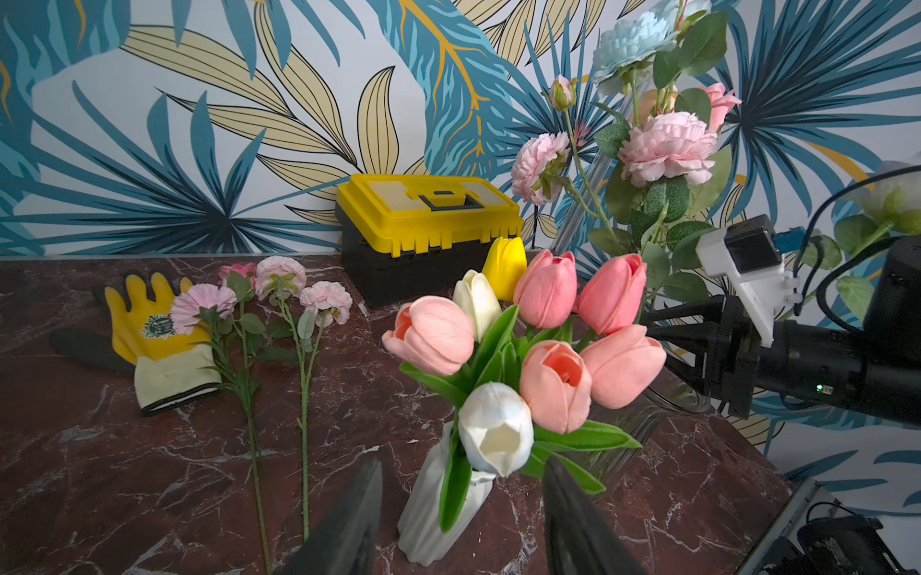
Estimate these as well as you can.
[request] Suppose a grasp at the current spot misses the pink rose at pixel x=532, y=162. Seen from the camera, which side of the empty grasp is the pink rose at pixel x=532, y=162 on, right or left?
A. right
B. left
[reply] A
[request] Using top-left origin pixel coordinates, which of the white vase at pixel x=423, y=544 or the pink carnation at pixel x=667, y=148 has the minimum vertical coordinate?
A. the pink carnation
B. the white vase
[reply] A
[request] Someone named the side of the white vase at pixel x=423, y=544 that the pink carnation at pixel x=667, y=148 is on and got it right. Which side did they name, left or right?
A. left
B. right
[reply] B
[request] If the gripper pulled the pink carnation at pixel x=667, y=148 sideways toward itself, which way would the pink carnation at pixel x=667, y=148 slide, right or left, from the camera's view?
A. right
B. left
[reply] B
